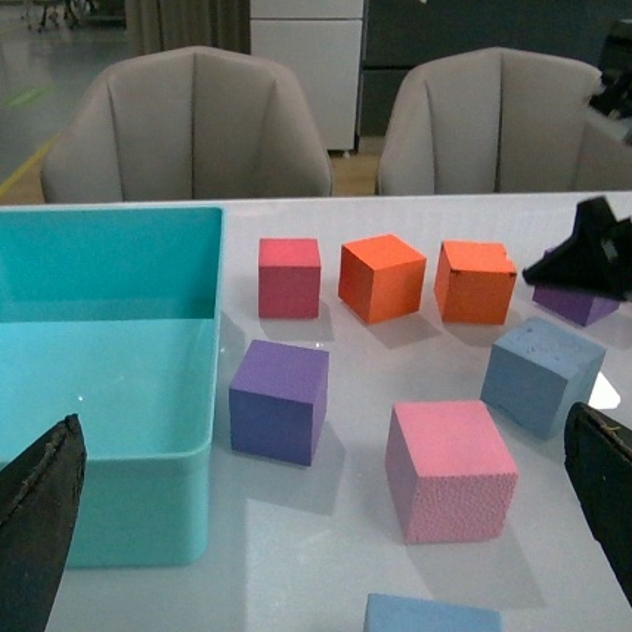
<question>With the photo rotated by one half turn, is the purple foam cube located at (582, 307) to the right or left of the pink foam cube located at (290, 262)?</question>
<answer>left</answer>
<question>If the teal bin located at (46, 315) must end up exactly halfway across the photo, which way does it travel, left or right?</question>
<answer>right</answer>
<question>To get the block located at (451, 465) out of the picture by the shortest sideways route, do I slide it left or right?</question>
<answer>right</answer>
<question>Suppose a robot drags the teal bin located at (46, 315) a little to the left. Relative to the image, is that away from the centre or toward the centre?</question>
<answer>away from the centre</answer>
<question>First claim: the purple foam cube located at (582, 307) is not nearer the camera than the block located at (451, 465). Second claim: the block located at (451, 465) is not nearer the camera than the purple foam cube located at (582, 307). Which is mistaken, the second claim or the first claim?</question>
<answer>the second claim</answer>
